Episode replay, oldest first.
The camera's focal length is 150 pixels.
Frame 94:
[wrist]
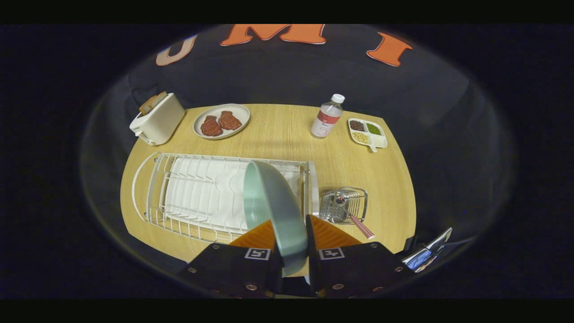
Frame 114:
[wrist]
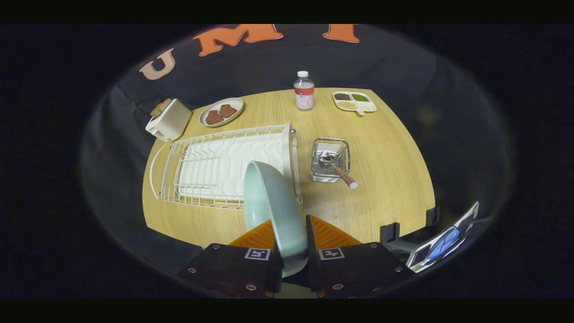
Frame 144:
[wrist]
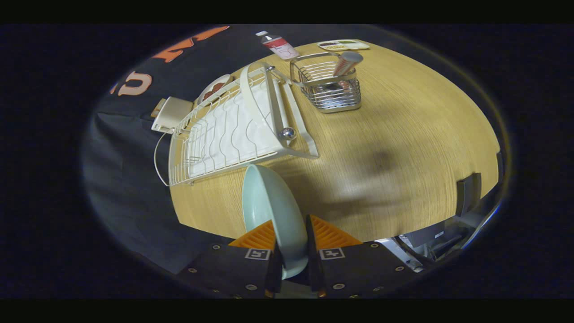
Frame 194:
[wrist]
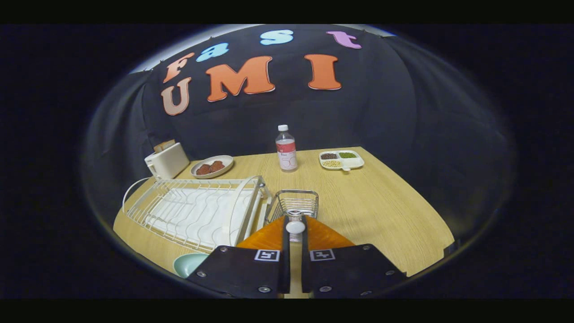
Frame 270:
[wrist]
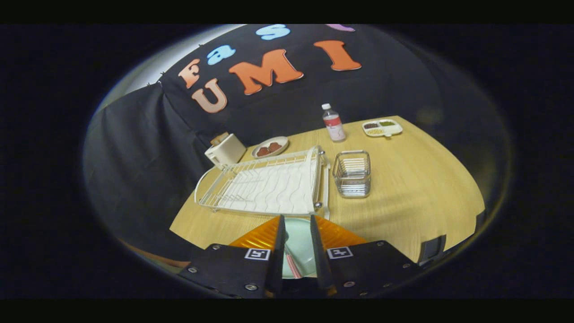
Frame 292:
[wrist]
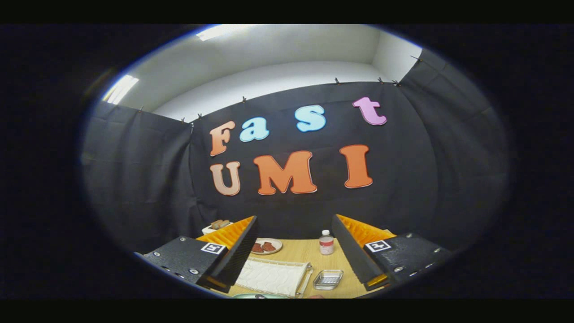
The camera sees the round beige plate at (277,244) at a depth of 0.707 meters.
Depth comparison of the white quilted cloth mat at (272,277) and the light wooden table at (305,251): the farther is the light wooden table.
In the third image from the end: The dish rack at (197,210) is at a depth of 0.326 meters.
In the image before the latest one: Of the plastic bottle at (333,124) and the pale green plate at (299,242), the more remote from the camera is the plastic bottle.
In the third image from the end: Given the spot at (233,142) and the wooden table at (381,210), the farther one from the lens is the spot at (233,142).
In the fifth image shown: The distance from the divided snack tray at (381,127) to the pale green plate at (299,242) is 0.532 meters.
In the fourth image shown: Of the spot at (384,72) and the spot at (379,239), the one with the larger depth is the spot at (384,72).
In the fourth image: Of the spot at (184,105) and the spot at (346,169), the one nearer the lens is the spot at (346,169).
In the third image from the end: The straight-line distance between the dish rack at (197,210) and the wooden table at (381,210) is 0.472 meters.
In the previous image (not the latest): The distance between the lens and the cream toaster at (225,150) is 0.672 meters.
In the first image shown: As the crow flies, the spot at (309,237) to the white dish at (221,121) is 0.456 meters.
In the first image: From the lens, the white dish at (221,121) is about 0.413 meters away.
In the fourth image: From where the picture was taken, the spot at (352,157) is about 0.525 meters away.
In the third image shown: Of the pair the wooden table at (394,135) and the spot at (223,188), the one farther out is the spot at (223,188).
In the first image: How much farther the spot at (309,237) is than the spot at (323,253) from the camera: 0.030 meters.
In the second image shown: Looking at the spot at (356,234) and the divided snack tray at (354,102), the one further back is the divided snack tray at (354,102).
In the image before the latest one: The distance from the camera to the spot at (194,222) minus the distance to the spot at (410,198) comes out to 0.233 meters.
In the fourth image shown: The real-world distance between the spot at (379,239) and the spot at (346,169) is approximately 0.282 meters.
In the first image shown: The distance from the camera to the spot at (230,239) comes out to 0.299 meters.
